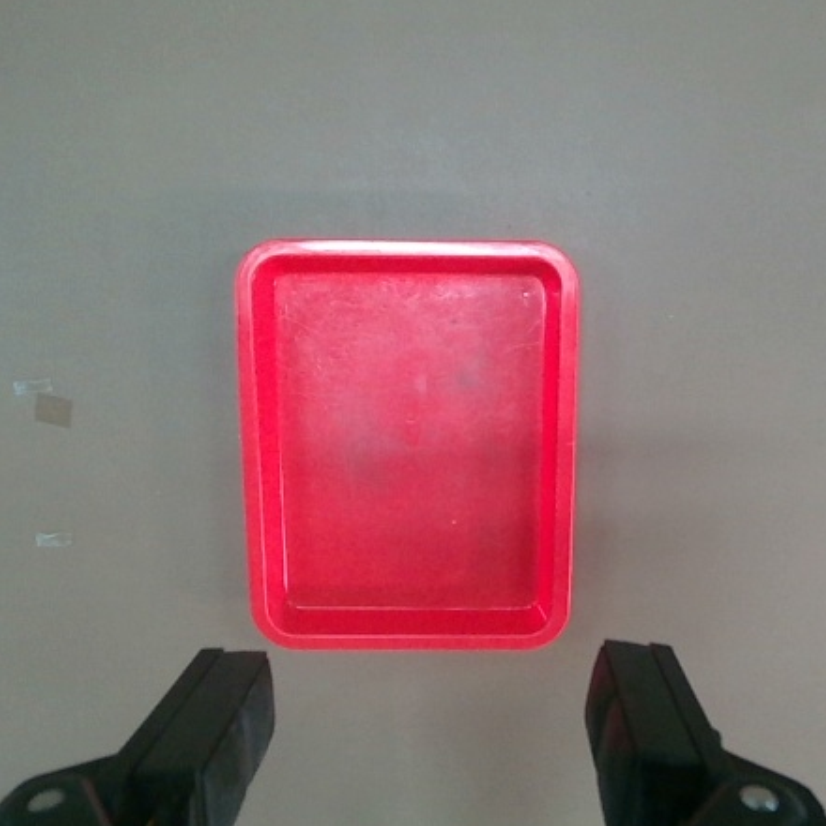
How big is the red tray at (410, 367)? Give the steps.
Real size: about 32.9 cm
Opposite edges: (403, 646), (408, 242)
Apparent size = sqrt((408 - 403)^2 + (646 - 242)^2) = 404 px
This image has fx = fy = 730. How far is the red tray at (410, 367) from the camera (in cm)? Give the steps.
Distance = focal length * real size / apparent size = 730 * 32.9 / 404 = 59.4 cm
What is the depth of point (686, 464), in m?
0.614
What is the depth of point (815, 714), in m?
0.657
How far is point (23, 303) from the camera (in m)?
0.584
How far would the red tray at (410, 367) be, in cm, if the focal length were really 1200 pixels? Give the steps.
Distance = focal length * real size / apparent size = 1200 * 32.9 / 404 = 97.7 cm
